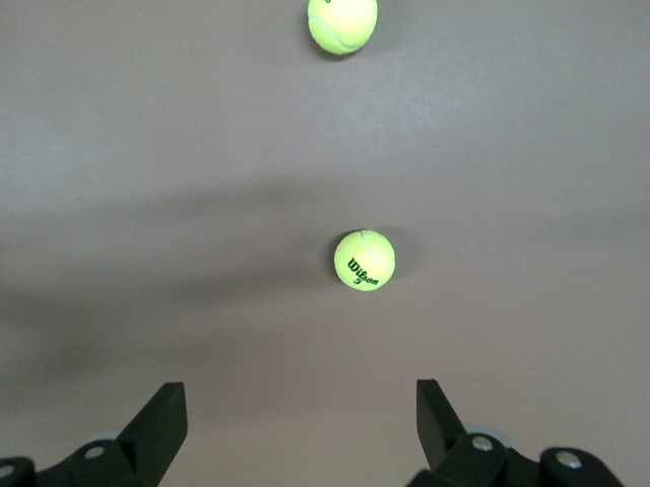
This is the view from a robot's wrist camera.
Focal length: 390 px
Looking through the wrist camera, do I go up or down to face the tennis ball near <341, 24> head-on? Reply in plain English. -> Shift up, then it points at the tennis ball near <341, 24>.
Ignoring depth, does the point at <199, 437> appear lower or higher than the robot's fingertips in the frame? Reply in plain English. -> The point at <199, 437> is lower in the frame.
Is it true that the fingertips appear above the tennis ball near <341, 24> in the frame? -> No.
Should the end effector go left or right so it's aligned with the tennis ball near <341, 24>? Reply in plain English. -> Confirmed: right.
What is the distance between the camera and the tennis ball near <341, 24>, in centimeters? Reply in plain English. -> The tennis ball near <341, 24> sits about 36.3 cm away.
